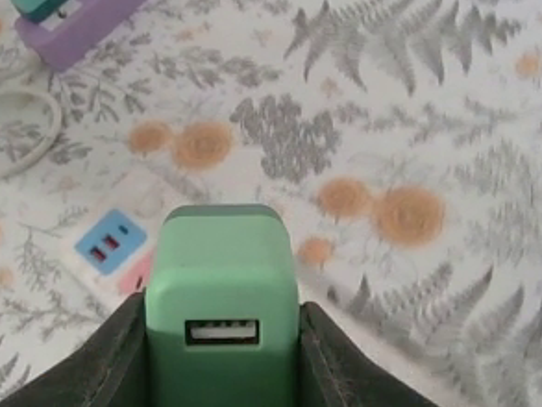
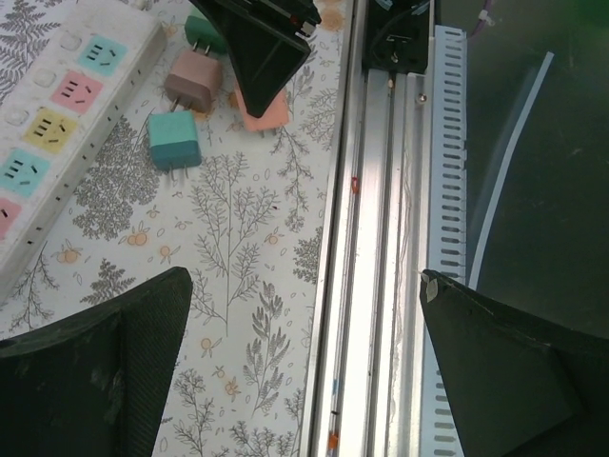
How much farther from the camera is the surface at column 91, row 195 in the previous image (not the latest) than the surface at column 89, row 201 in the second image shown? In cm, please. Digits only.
14.8
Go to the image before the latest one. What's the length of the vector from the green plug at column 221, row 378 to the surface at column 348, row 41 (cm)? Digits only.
41.8
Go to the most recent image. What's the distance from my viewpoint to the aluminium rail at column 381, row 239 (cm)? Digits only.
35.6
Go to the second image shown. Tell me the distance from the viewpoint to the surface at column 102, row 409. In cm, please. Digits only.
8.7
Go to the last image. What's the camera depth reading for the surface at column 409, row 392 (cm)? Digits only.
32.6
